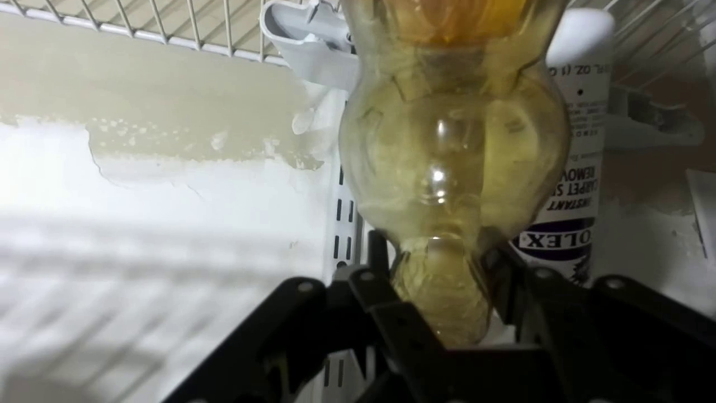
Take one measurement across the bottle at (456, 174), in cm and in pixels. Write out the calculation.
True span ~ 7.6 cm
Opposite edges: (344, 174), (560, 174)
Span in pixels = 560 - 344 = 216 px
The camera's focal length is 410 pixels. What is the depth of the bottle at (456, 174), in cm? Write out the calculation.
Depth = focal length * true span / span in pixels = 410 * 7.6 / 216 = 14.4 cm
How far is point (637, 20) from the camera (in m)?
0.542
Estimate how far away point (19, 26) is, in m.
0.337
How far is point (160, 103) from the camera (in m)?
0.351
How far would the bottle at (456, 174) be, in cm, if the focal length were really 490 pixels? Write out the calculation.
Depth = focal length * true span / span in pixels = 490 * 7.6 / 216 = 17.2 cm
